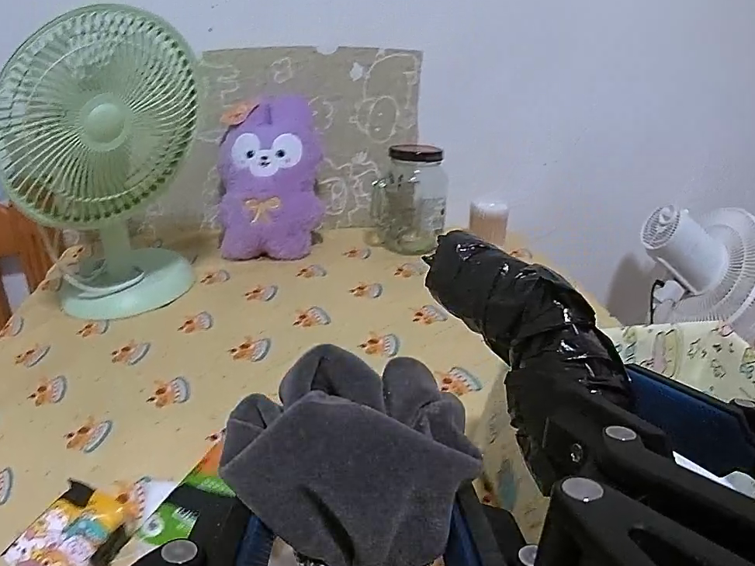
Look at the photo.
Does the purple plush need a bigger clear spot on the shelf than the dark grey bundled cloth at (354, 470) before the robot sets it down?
Yes.

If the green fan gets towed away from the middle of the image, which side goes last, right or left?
Right.

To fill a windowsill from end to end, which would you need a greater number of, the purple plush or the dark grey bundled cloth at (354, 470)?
The dark grey bundled cloth.

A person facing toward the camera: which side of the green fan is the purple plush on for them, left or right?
Left.

